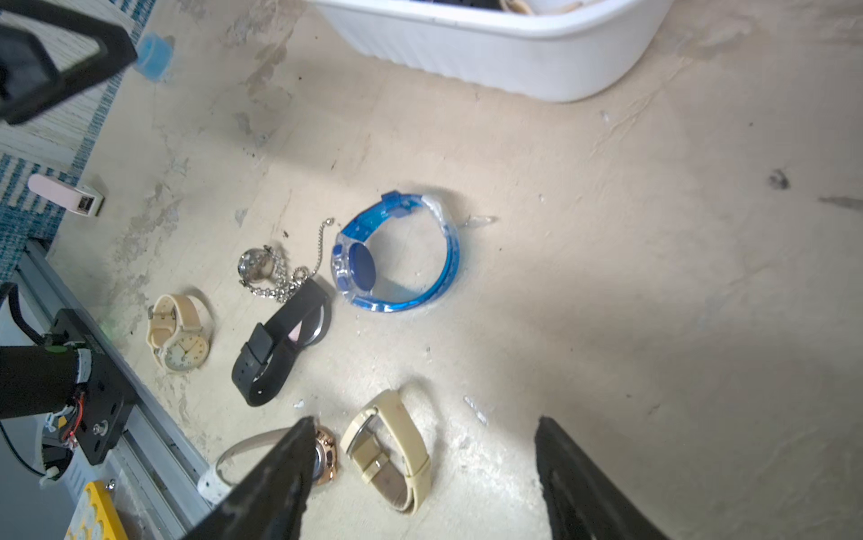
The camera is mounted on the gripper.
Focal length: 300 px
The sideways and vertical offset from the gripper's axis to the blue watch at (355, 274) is 4.4cm to the left and 0.2cm up.
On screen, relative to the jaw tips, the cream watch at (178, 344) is higher.
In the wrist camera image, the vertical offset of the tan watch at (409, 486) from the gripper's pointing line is 7.6cm down.
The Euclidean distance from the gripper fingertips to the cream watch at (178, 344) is 25.1cm.
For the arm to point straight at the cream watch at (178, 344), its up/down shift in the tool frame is 7.3cm down.
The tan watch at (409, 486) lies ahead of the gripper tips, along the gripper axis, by 3.0cm.
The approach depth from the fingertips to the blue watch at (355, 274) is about 10.0cm.
